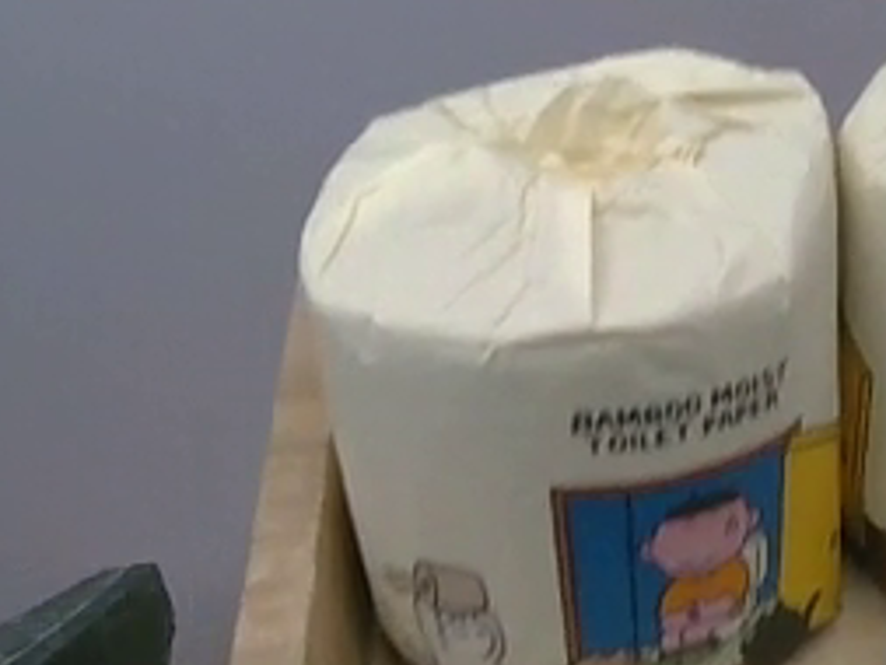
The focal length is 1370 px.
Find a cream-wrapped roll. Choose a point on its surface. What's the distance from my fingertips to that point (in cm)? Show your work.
Where the fingertips would meet: at (528, 604), depth ≈ 14.8 cm
Cream-wrapped roll: at (569, 271), depth ≈ 24.4 cm
Ahead = object depth − fingertip depth = 24.4 − 14.8 = 9.6 cm
Right of the fingertips ≈ 0.2 cm
Down from the fingertips ≈ -4.4 cm
Straight-line distance = √(ahead² + right² + down²) = √(9.6² + 0.2² + (-4.4)²) = 10.6 cm
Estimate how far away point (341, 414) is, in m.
0.270
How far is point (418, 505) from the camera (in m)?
0.265
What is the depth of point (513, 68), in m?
0.552
